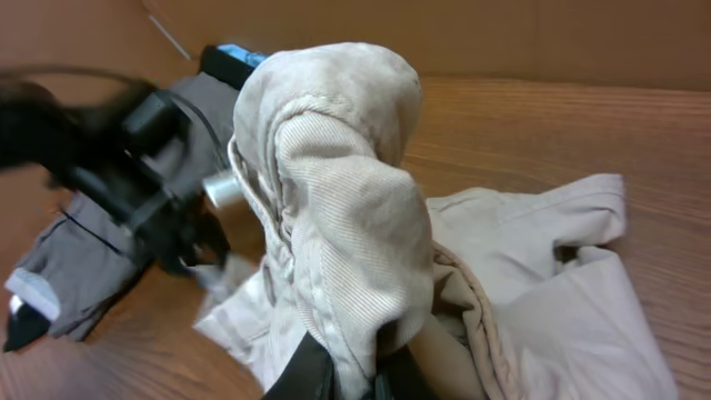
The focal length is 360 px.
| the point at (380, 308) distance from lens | 68 mm. |
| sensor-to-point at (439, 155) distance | 487 mm. |
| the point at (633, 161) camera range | 384 mm. |
